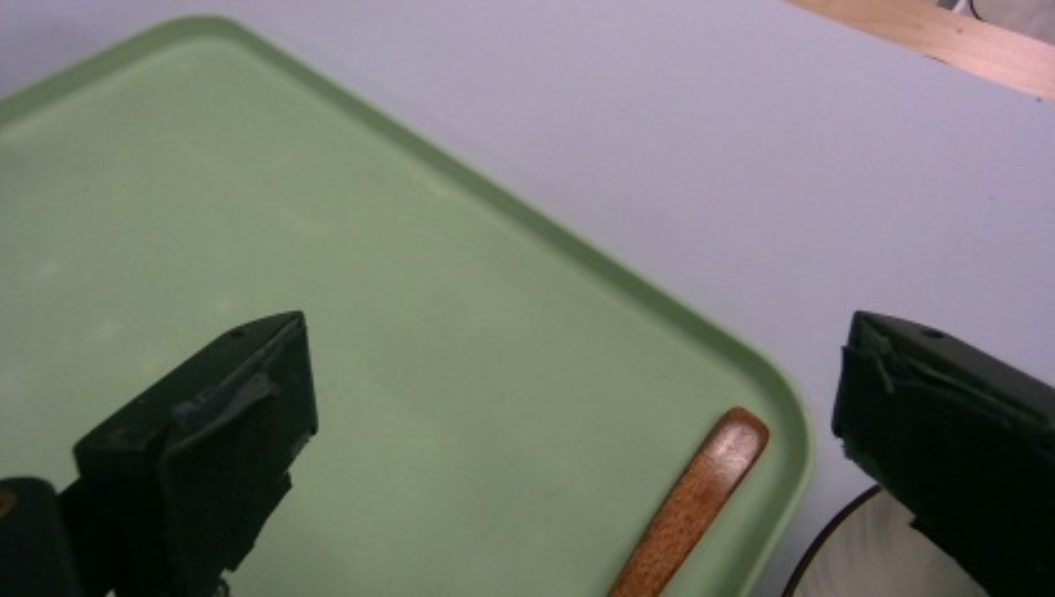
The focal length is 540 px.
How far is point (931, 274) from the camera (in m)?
0.224
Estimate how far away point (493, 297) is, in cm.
21.3
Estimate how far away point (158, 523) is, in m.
0.057
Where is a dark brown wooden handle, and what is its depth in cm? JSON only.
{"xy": [735, 444], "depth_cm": 17.7}
